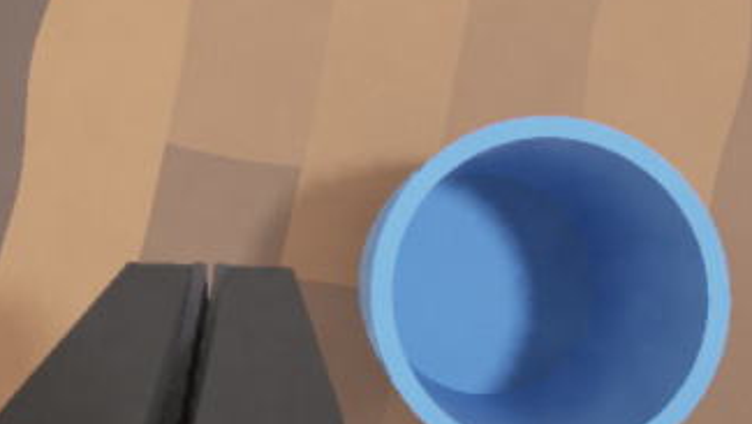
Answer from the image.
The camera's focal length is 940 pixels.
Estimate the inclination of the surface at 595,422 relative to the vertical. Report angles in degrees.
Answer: 1°.
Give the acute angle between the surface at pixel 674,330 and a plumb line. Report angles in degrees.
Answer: 1°.
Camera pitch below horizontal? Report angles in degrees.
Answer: 84°.
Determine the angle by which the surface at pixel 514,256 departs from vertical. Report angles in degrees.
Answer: 90°.
